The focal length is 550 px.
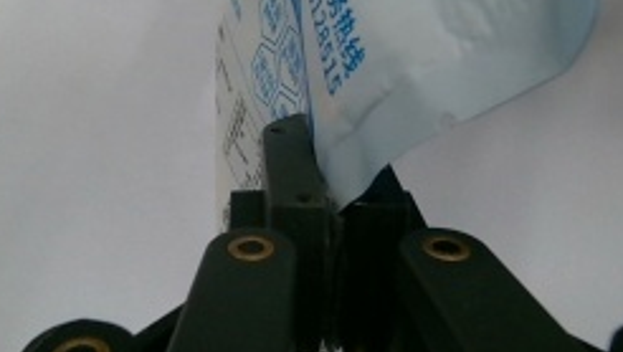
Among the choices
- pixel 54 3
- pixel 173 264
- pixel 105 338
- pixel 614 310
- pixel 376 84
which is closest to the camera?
pixel 105 338

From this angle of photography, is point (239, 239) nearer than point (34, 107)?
Yes

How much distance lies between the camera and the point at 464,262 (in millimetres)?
74

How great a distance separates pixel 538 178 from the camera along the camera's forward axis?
0.911ft

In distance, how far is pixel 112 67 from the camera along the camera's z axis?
9.50 inches

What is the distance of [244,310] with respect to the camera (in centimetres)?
6.3

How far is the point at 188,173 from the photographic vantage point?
235mm

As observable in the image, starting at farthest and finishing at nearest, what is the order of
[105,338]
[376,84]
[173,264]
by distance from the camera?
1. [173,264]
2. [376,84]
3. [105,338]

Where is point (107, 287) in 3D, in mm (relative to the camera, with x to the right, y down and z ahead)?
(-81, 44, 212)

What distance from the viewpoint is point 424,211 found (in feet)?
0.841

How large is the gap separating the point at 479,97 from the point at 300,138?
43mm

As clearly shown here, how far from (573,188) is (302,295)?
235 mm

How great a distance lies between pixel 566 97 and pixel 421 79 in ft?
0.820

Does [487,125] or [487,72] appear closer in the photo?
[487,72]

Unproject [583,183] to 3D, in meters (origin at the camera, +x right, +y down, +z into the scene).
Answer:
(0.133, 0.003, 0.284)

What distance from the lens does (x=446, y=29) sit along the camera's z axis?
7.8 cm

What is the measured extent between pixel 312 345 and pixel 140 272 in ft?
0.495

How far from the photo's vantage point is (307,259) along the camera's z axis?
0.277ft

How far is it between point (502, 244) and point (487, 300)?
0.676 feet

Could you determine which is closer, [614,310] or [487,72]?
[487,72]

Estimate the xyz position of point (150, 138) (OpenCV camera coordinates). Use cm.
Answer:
(-7.1, -1.7, 23.5)

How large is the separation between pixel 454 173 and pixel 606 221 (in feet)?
0.259

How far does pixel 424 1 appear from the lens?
0.080 meters
